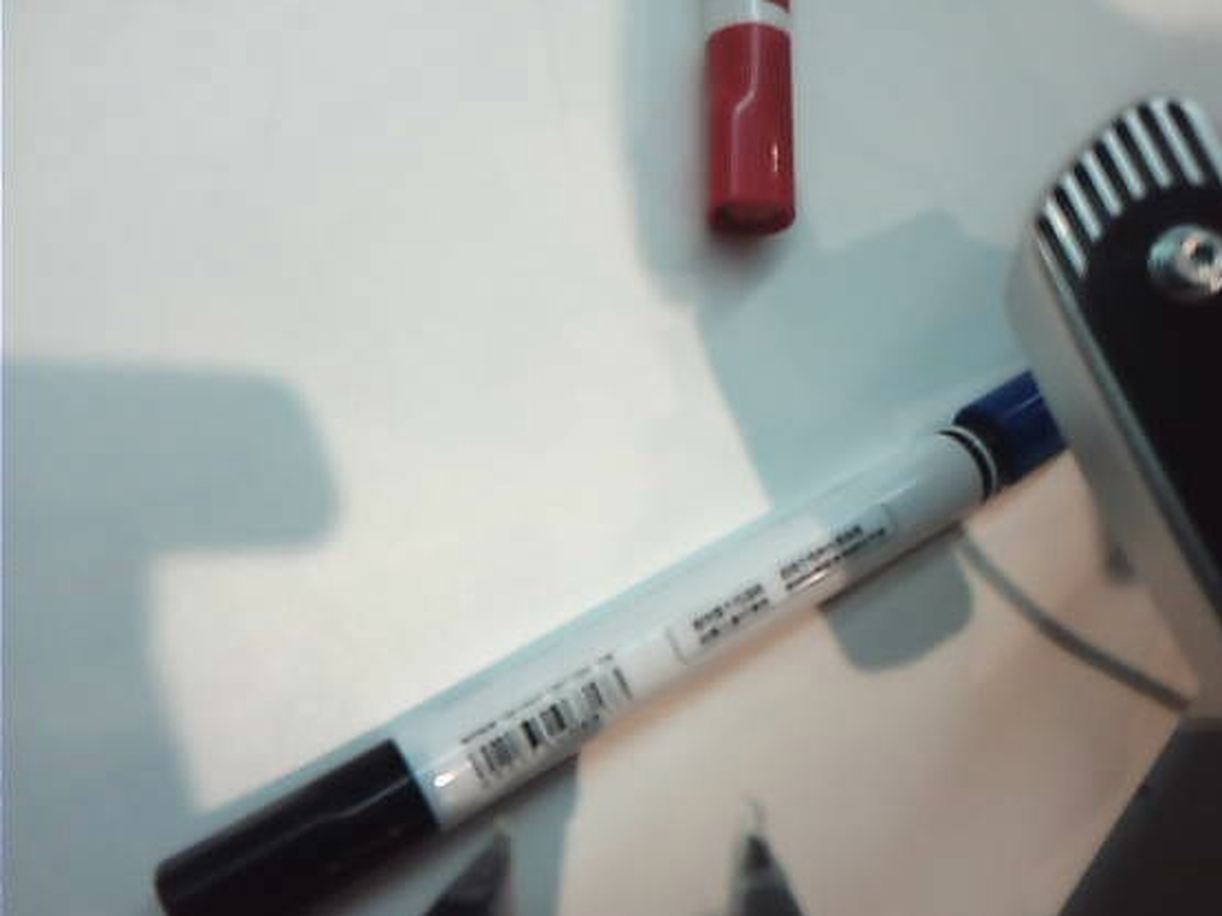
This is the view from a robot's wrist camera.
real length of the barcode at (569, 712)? 2.4 cm
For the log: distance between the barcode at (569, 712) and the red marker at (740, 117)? 9.9 cm
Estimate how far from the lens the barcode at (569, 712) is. 14.0 cm
